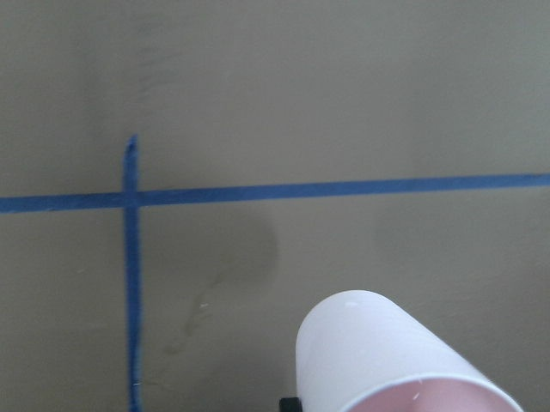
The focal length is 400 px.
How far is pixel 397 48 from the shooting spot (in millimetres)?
292

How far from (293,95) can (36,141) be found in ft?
0.563

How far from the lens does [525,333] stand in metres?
0.312

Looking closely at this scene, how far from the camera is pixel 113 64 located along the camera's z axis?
26.2 centimetres

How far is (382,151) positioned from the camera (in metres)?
0.291

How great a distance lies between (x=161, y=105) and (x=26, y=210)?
0.361ft

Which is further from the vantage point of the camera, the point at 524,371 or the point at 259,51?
the point at 524,371

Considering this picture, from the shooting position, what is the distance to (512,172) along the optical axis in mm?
308

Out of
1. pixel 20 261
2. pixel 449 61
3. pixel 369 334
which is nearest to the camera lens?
pixel 369 334

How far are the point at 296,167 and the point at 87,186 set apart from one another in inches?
5.53

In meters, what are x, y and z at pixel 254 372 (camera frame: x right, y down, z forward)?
(-0.015, 0.116, 0.281)

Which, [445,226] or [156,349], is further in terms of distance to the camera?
[445,226]

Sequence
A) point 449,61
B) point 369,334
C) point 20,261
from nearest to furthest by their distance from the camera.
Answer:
point 369,334
point 20,261
point 449,61

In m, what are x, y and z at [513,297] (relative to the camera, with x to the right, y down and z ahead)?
(0.185, 0.069, 0.310)

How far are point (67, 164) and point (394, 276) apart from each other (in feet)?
0.785

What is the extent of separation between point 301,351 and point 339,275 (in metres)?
0.120

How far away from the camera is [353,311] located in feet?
0.582

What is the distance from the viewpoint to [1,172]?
253 mm

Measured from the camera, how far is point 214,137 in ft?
0.896

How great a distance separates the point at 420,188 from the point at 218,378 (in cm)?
19.9

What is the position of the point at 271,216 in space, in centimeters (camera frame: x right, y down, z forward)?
(-0.3, 0.6, 28.0)

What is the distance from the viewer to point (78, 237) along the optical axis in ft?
0.856

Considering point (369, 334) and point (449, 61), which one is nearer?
point (369, 334)
